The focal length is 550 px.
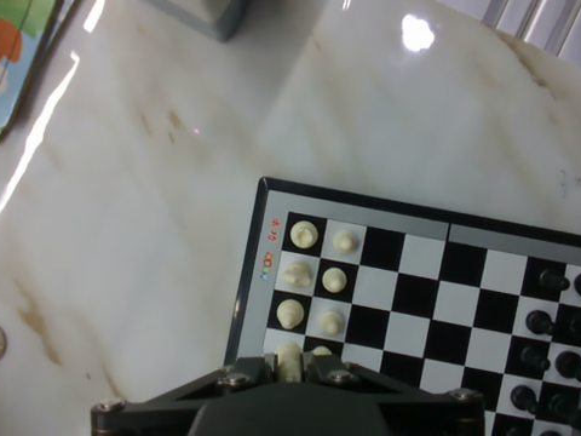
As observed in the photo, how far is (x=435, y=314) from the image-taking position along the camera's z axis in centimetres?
30.8

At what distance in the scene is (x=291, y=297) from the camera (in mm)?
309

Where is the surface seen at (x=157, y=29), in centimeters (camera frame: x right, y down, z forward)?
(-7.7, -11.0, 32.0)

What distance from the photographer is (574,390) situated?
1.011ft

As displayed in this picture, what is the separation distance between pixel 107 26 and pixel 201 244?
0.138 m

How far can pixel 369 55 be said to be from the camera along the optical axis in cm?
31.9

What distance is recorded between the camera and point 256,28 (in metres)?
0.319

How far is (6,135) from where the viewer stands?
0.323m

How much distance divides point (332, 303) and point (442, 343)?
0.066m

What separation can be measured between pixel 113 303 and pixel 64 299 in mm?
28

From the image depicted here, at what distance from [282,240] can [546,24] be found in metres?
0.200

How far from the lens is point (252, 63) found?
0.320 m

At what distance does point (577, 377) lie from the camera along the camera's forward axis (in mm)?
293

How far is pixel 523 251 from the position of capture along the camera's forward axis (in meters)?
0.306

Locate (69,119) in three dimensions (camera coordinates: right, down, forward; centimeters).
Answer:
(-12.9, -5.8, 32.2)

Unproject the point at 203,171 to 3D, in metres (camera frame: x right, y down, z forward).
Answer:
(-0.051, -0.027, 0.322)

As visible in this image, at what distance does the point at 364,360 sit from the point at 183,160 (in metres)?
0.156

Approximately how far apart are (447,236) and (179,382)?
0.178 metres
